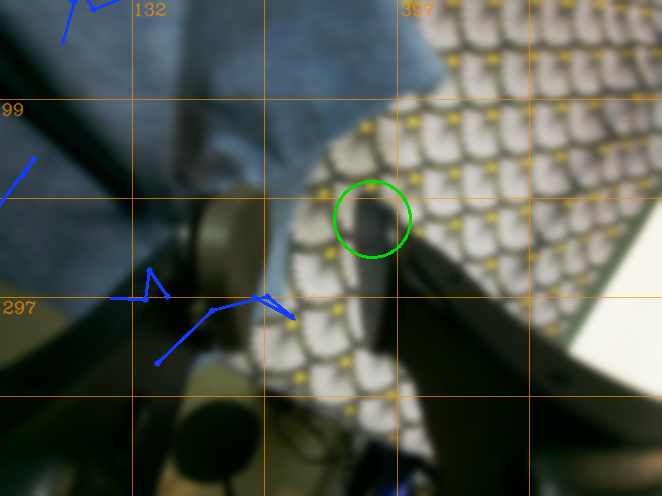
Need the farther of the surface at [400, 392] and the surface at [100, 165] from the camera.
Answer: The surface at [400, 392]
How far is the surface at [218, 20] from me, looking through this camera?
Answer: 129mm
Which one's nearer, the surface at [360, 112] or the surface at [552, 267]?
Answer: The surface at [360, 112]
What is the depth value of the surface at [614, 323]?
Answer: 287mm
